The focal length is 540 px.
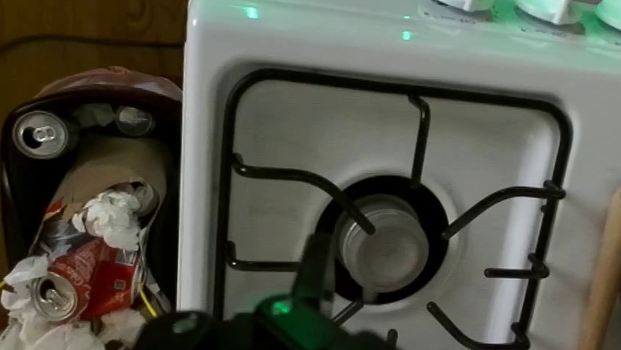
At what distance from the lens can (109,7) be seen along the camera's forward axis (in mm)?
1199

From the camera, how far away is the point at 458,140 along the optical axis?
1.166 feet

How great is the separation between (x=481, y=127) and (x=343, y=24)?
11.4 centimetres

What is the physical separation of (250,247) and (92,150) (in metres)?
0.45

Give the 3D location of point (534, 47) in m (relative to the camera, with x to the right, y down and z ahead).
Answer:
(0.147, -0.084, 0.344)

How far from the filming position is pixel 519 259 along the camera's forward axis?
0.38 meters

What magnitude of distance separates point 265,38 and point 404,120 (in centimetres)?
10.0

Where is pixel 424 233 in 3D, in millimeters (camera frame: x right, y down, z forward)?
(80, 41, 368)

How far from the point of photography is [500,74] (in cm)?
33.6

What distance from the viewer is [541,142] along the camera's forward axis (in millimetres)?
359

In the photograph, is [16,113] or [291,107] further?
[16,113]

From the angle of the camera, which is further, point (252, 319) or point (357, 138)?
point (357, 138)

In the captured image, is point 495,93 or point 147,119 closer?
point 495,93

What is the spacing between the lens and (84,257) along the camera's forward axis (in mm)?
601

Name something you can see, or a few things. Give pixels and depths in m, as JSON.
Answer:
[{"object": "wooden stick", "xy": [603, 280], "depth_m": 0.373}, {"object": "trash bin", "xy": [17, 201], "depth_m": 0.683}]

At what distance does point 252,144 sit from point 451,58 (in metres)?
0.13

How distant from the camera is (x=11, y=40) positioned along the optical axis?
1207 millimetres

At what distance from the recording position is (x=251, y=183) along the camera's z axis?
34.5 centimetres
